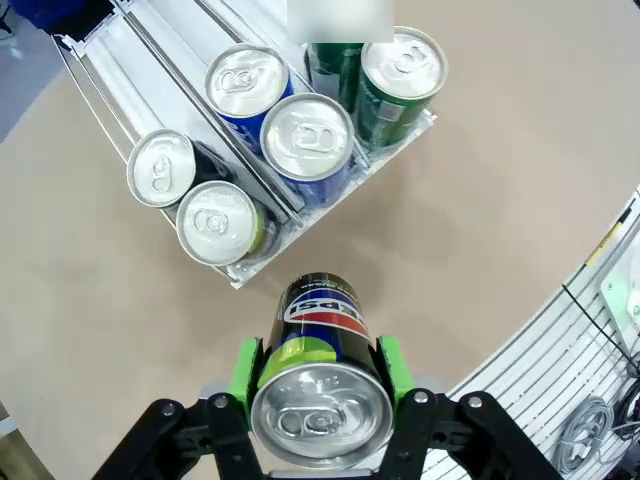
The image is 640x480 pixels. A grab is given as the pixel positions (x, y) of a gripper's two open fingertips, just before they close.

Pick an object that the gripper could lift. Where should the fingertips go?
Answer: [[172, 233], [231, 165]]

